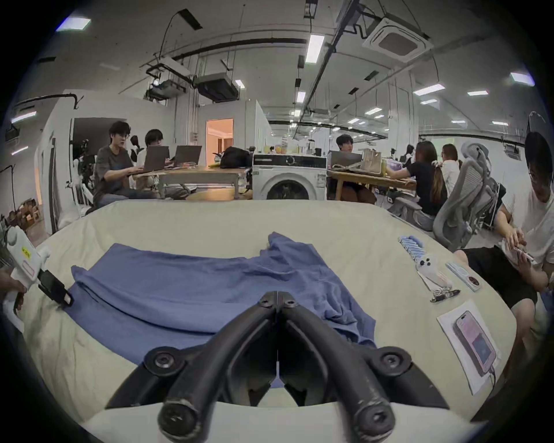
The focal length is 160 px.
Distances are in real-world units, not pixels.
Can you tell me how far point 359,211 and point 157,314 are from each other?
93.6 cm

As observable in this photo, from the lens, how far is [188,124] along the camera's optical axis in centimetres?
471.7

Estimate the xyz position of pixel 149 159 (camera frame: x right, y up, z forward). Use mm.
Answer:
(-1023, 498, 999)

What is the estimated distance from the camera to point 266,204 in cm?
89.1

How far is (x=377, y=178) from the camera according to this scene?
46.10 inches

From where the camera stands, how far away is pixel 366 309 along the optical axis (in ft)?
0.808

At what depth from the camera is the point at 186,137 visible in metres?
4.810

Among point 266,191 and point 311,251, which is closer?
point 311,251

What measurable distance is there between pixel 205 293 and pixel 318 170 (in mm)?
1184

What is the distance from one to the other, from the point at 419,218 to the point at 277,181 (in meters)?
1.170

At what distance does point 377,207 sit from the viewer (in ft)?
3.033

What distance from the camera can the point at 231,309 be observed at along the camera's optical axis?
0.250 meters

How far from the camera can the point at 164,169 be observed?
1180 millimetres

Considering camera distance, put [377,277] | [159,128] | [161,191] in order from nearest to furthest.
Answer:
[377,277]
[161,191]
[159,128]

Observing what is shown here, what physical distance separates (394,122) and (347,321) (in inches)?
278.36

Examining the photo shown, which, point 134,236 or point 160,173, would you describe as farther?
point 160,173

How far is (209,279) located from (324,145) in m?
7.812

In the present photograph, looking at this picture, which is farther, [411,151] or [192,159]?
[411,151]

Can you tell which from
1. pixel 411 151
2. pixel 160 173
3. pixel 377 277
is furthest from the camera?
pixel 411 151

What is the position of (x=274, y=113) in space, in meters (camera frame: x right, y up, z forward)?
(-0.120, 5.015, 6.515)

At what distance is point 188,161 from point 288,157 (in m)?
0.979

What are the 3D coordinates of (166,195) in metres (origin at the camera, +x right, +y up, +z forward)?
(-1.152, 0.270, 1.455)

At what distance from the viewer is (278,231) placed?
21.66 inches
